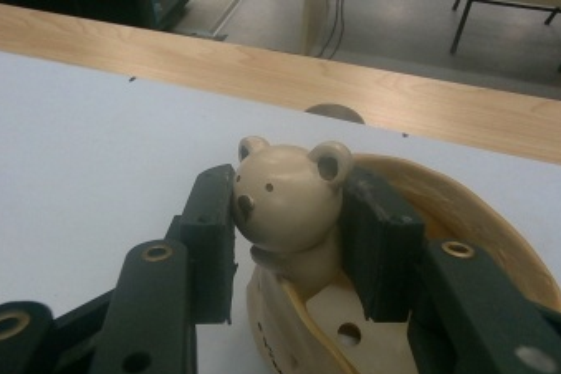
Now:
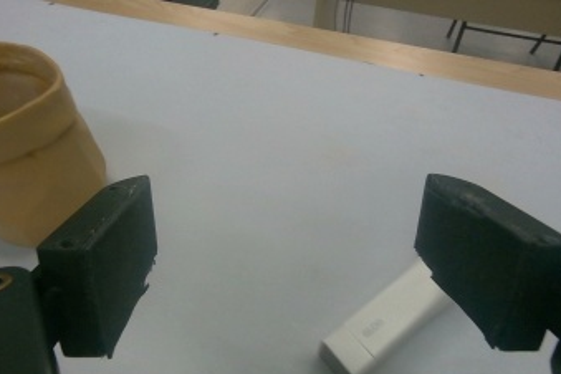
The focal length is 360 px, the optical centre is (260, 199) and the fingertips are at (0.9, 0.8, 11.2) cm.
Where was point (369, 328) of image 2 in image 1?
out of view
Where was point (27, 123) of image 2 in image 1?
out of view
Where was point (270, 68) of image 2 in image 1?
[196, 136]
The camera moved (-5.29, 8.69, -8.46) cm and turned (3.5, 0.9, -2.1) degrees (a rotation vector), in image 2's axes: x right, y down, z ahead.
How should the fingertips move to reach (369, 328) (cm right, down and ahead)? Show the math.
Same point in image 1: out of view, so can't triangulate
Depth by eye ≈ 14.7 cm
Right of the camera = (x - centre x) × depth / focal length = (369 - 260) × 14.7 / 360 = 4.5 cm
Down from the camera = (y - centre y) × depth / focal length = (328 - 199) × 14.7 / 360 = 5.3 cm
Offset = (right, down, depth) - fingertips = (4.5, 5.3, 14.7) - (0.9, 0.8, 11.2) = (3.6, 4.5, 3.5) cm
Between the fingers? no
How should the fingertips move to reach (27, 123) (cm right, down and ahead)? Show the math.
Same point in image 1: out of view, so can't triangulate
Depth by eye ≈ 14.5 cm
Right of the camera = (x - centre x) × depth / focal length = (27 - 260) × 14.5 / 360 = -9.4 cm
Down from the camera = (y - centre y) × depth / focal length = (123 - 199) × 14.5 / 360 = -3.1 cm
Offset = (right, down, depth) - fingertips = (-9.4, -3.1, 14.5) - (0.9, 0.8, 11.2) = (-10.3, -3.9, 3.3) cm
Between the fingers? no
